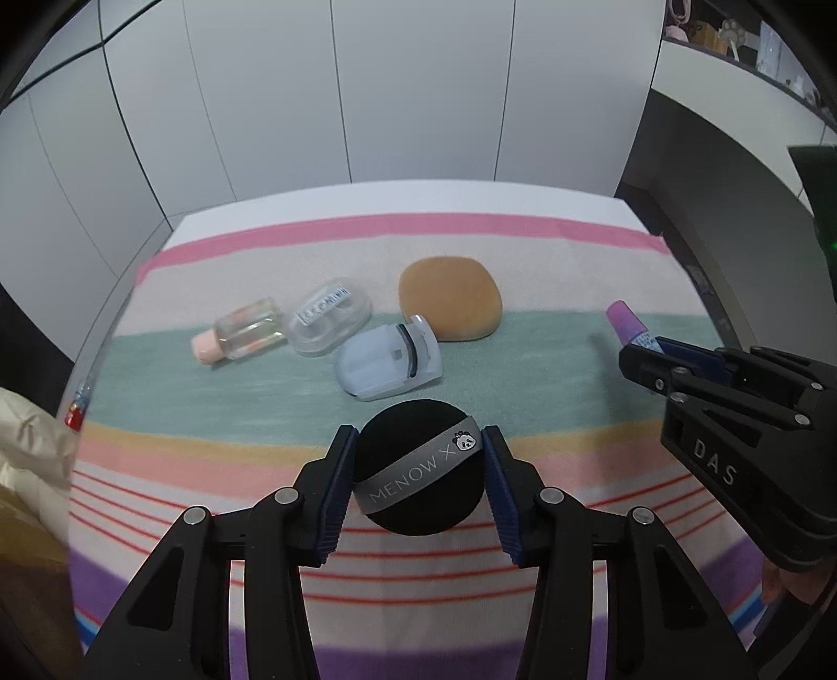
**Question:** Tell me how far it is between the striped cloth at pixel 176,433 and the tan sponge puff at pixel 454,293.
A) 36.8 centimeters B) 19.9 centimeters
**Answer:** B)

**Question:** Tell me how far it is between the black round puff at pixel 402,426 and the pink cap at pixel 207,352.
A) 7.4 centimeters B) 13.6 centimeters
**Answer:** B)

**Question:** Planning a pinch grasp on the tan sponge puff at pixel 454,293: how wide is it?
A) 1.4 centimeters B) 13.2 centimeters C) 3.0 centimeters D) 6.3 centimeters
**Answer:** D)

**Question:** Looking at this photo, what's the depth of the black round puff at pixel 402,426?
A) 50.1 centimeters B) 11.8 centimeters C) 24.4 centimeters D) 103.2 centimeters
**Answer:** B)

